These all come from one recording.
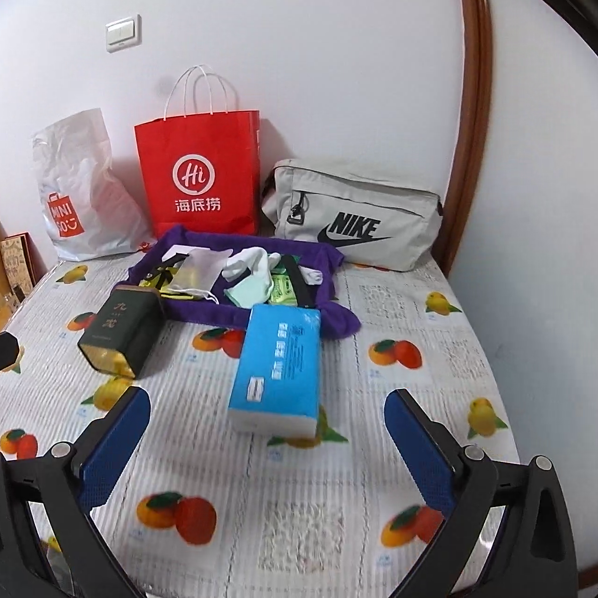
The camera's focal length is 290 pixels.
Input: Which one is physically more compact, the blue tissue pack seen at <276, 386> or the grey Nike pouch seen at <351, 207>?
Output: blue tissue pack
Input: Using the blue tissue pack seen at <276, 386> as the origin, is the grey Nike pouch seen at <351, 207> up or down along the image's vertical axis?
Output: up
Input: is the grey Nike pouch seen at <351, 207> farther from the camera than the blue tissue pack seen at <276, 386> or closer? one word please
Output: farther
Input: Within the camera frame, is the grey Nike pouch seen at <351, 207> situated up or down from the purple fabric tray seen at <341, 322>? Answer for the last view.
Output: up
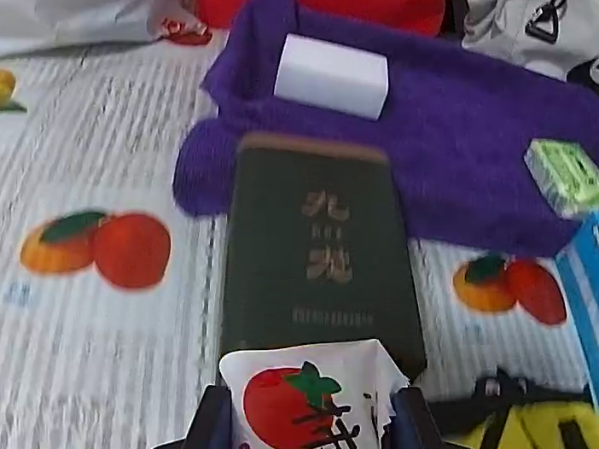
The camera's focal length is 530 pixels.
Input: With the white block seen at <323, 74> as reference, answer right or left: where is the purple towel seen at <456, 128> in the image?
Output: right
